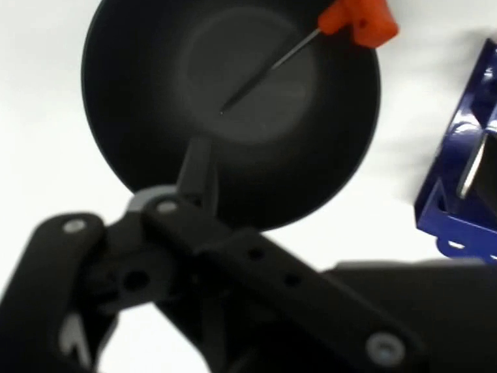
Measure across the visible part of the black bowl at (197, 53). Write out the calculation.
Real size ~ 18.7 cm
Edges: (89, 28), (376, 124)
Apparent size = sqrt((376 - 89)**2 + (124 - 28)**2) = 303 px
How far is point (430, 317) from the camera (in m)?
0.080
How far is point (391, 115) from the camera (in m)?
0.338
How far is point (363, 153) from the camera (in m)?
0.285
